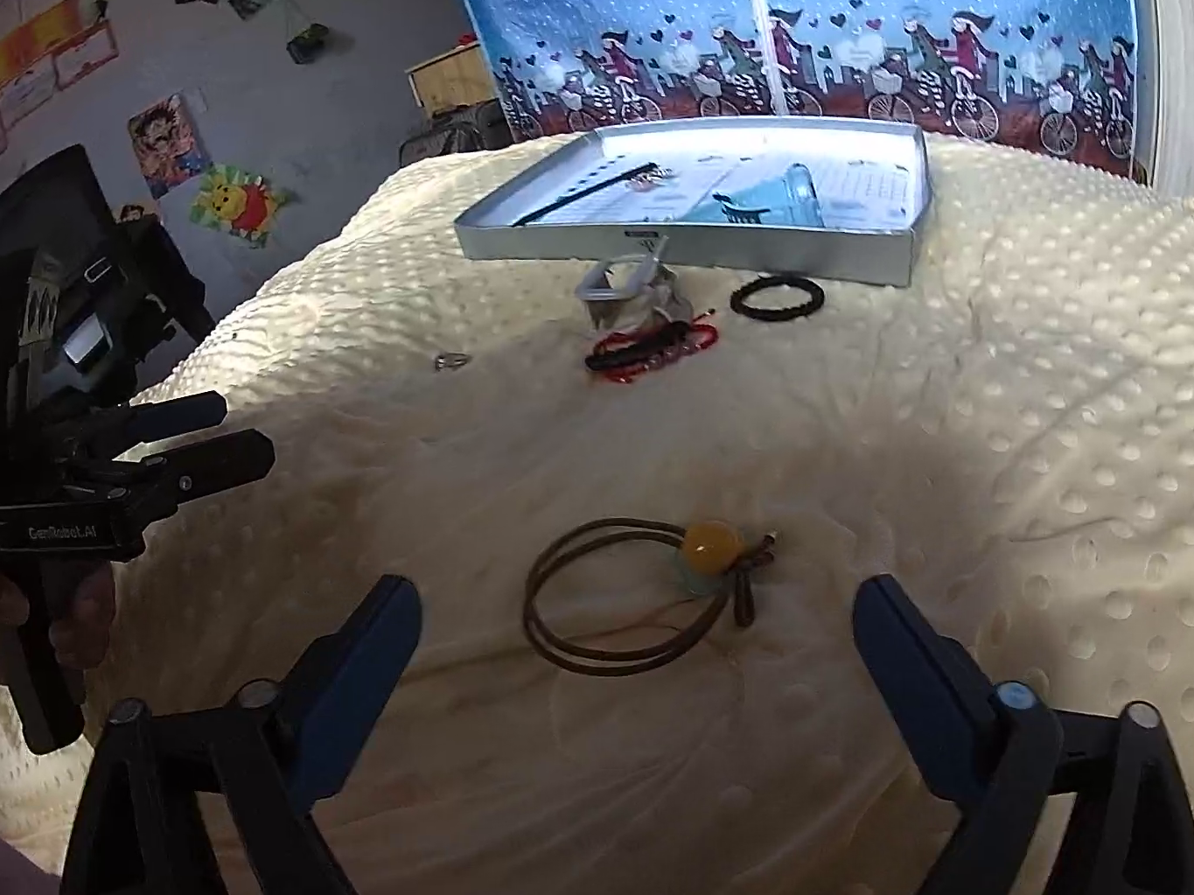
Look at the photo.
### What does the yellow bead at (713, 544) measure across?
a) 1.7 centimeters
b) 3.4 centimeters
a

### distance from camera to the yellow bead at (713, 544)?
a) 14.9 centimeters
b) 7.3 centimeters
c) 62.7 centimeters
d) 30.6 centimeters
a

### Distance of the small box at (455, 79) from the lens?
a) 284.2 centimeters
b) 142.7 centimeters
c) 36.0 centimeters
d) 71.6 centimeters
b

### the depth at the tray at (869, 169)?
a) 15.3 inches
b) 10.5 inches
a

